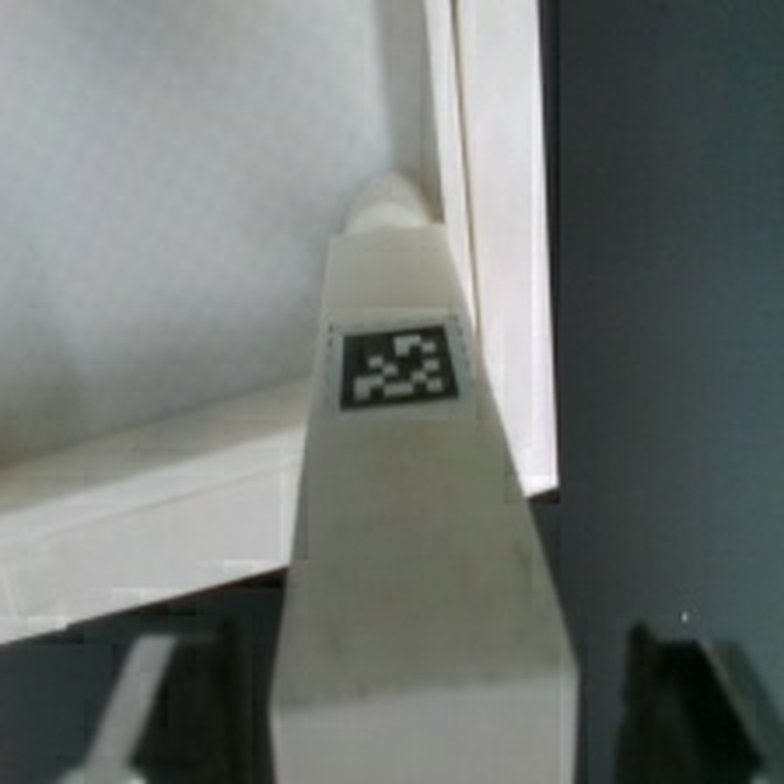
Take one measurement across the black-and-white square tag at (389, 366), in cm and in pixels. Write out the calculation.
Real size: about 1.9 cm
Edge pixels: (344, 372), (452, 360)
Size in the image = sqrt((452 - 344)^2 + (372 - 360)^2) = 109 px
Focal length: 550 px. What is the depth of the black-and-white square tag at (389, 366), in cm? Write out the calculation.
Depth = focal length * real size / size in the image = 550 * 1.9 / 109 = 9.6 cm
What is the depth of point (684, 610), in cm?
22.5
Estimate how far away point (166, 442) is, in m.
0.190
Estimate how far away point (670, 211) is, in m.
0.189
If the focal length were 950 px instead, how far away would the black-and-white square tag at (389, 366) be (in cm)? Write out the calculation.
Depth = focal length * real size / size in the image = 950 * 1.9 / 109 = 16.6 cm
